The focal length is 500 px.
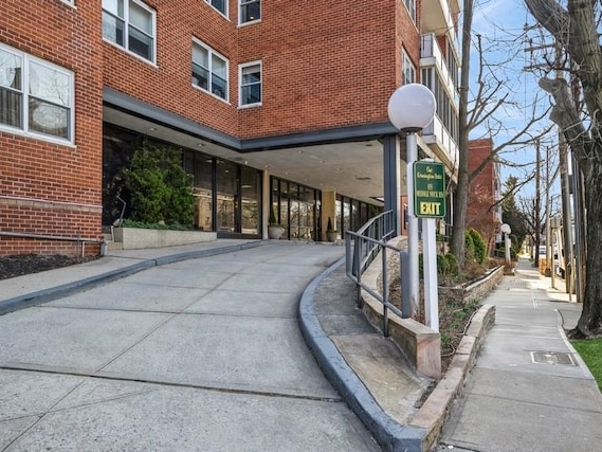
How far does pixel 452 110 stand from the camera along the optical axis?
71.5ft

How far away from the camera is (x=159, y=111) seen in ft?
40.5

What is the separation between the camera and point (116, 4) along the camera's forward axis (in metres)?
11.7

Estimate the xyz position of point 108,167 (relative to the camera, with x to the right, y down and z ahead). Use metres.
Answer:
(-4.74, -1.43, 12.24)

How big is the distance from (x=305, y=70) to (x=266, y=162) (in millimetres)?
3972

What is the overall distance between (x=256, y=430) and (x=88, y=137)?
8259 millimetres

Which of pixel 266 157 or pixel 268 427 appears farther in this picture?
pixel 266 157

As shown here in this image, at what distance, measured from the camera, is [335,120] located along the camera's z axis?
46.0 feet

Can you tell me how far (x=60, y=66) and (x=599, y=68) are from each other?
9.15m

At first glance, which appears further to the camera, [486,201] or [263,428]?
[486,201]

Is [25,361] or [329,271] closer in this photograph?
[25,361]

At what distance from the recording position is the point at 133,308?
20.2 feet

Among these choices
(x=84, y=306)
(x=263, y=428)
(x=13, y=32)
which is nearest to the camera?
(x=263, y=428)

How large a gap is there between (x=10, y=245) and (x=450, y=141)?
15921 mm

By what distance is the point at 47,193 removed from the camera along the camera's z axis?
9000mm

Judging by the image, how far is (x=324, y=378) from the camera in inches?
166

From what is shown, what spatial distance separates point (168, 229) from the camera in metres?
12.5

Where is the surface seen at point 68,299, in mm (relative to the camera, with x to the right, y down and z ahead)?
(-3060, 960, 6533)

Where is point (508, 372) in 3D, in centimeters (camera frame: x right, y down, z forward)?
(223, 157, 540)

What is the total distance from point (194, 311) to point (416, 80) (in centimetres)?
1276

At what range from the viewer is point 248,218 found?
18288mm

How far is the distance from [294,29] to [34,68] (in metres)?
8.12

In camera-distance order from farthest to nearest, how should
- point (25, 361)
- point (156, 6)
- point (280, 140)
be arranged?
point (280, 140), point (156, 6), point (25, 361)
